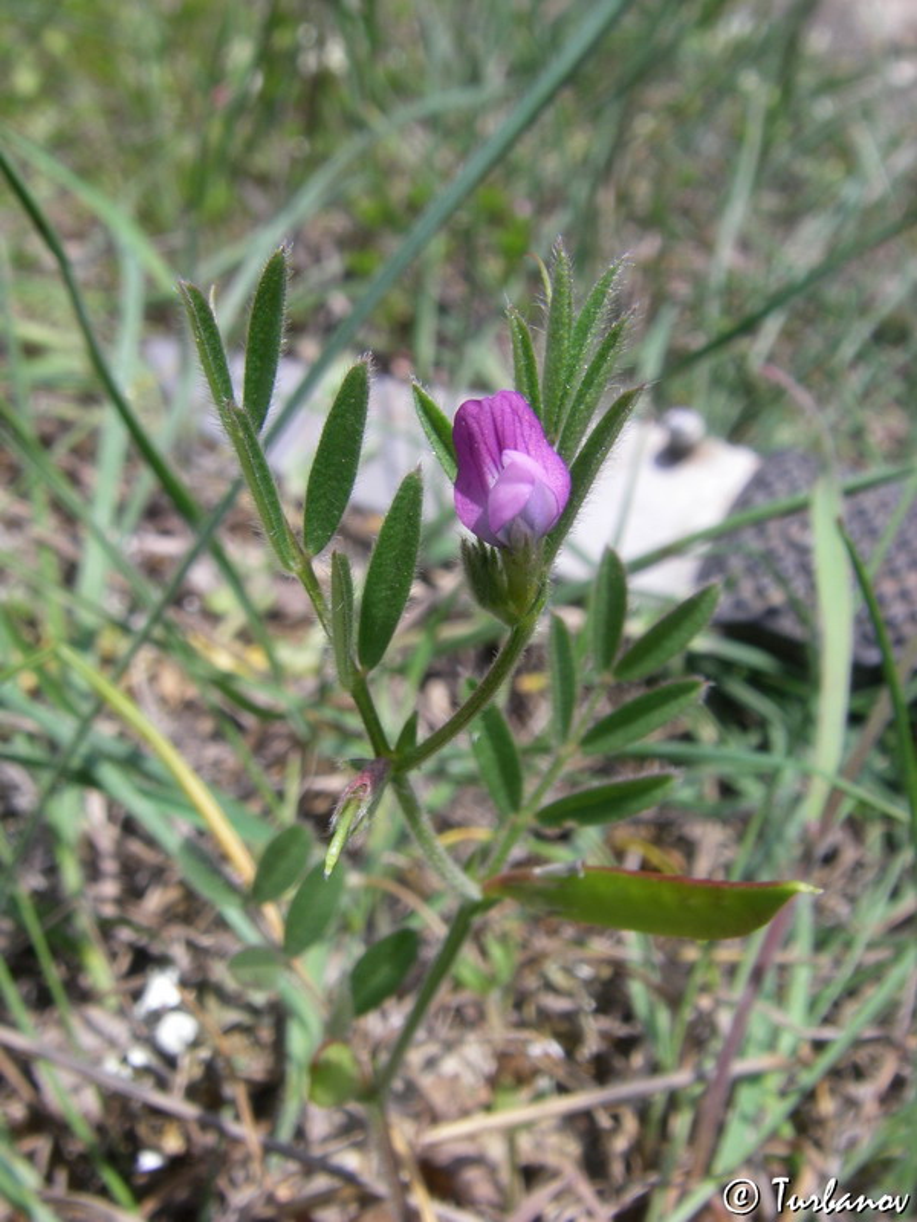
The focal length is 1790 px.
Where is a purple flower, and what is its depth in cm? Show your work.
Pixel: (506, 471)
Edges: (489, 397), (523, 543)
Size in pixels = sqrt((523 - 489)**2 + (543 - 397)**2) = 150 px
Real size ~ 1.2 cm
Depth = focal length * real size / size in pixels = 1790 * 1.2 / 150 = 14.3 cm
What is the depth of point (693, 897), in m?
0.155
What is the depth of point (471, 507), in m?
0.145
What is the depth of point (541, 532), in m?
0.144
